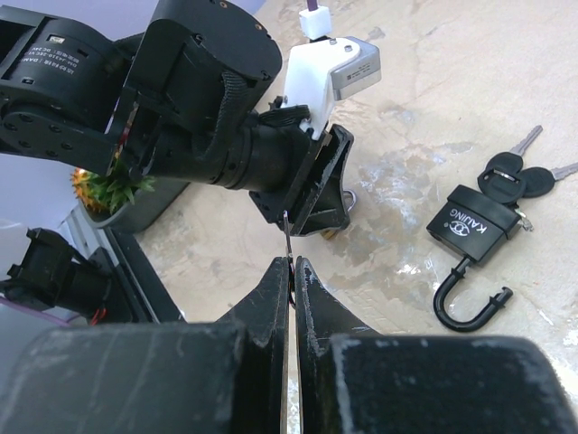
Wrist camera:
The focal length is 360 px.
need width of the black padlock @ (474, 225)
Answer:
5.2 centimeters
